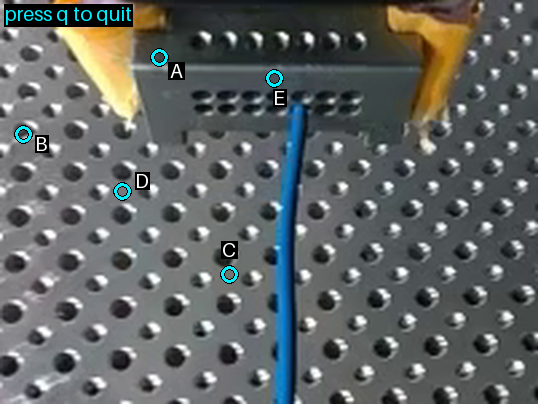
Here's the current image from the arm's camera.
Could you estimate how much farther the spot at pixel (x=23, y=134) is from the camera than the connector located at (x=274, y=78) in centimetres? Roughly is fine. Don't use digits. twenty-three centimetres
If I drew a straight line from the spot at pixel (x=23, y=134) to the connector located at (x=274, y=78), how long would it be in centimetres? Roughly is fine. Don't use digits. twenty-five centimetres
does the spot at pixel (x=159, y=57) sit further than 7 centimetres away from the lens yes
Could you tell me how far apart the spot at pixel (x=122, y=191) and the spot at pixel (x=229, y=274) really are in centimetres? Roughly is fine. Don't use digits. six centimetres
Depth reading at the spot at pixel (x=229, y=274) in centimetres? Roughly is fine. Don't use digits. thirty-two centimetres
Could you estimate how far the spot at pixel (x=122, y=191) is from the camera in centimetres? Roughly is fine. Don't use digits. thirty-three centimetres
